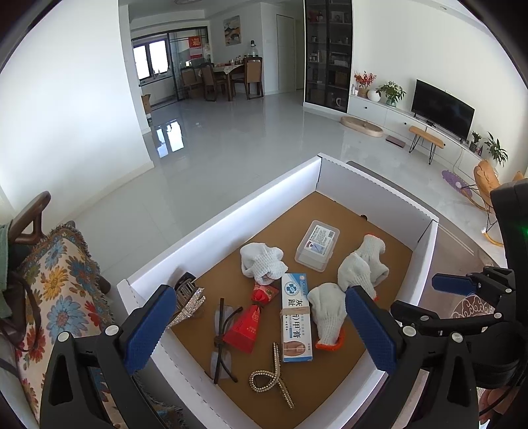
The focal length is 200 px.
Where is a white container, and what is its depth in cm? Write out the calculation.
Location: (314, 252)
Opposite edges: (302, 238), (332, 252)
Size in pixels = sqrt((332 - 302)^2 + (252 - 238)^2) = 33 px
True size: about 5.4 cm
Distance = focal length * true size / size in pixels = 200 * 5.4 / 33 = 32.7 cm
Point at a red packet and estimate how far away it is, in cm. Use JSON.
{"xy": [241, 335], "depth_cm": 23.2}
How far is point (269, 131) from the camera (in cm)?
205.4
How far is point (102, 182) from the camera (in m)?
1.26
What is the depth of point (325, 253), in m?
0.31
